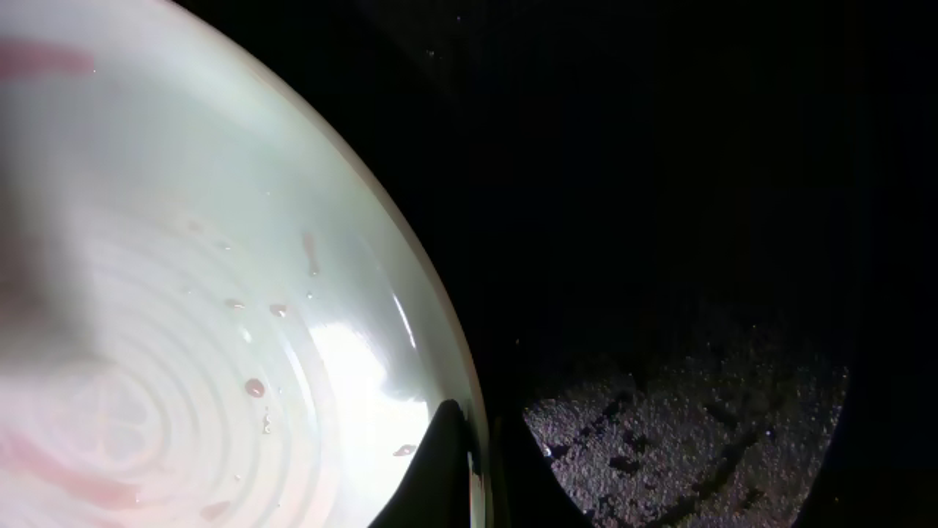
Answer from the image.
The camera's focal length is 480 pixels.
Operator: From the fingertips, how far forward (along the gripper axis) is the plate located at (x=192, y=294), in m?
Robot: 0.014 m
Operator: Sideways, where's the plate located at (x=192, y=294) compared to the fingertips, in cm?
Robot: left: 5.6 cm
